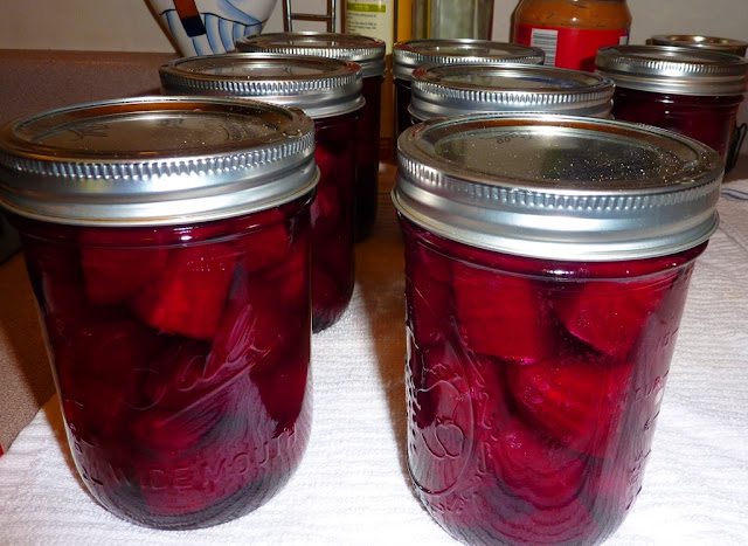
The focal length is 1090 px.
<question>Depth reading at the glass mason jar at (330, 151)?</question>
<answer>45.7 centimetres</answer>
<question>What's the minimum gripper opening that fits around the glass mason jar at (330, 151)?</question>
<answer>8.2 centimetres</answer>
<question>What distance is the silver metal lid at (559, 186) from the camera at?</question>
<answer>30.1 centimetres</answer>
